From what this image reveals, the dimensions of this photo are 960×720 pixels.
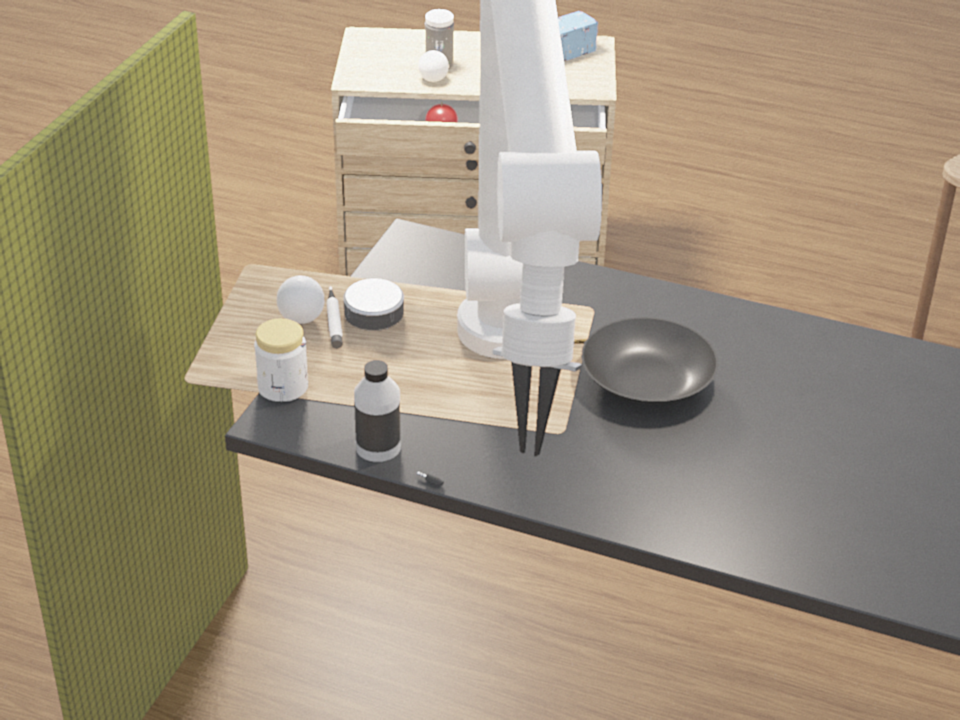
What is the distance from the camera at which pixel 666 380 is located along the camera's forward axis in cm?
228.9

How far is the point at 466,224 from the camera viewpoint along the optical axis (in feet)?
12.68

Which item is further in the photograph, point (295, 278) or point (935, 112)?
point (935, 112)

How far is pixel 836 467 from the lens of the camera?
216.0cm

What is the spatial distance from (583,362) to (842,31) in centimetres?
310.1

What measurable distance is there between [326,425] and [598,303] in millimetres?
463

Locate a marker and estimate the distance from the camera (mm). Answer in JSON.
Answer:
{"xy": [334, 321], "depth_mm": 2360}

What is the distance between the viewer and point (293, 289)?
2339mm

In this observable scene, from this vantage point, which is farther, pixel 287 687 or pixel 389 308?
pixel 287 687

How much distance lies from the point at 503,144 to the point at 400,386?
355mm

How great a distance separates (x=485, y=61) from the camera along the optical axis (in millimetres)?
2131

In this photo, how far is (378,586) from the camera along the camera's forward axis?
3.21m

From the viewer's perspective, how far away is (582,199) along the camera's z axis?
71.33 inches

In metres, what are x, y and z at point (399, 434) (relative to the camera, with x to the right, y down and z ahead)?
(-0.102, 0.095, 2.155)

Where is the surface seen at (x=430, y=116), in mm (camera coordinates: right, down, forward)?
(-108, -530, 3688)

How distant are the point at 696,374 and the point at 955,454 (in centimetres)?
35.2

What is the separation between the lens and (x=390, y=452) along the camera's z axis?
7.063 ft

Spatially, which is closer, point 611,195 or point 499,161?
point 499,161

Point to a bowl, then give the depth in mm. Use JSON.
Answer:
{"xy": [649, 360], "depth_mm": 2323}
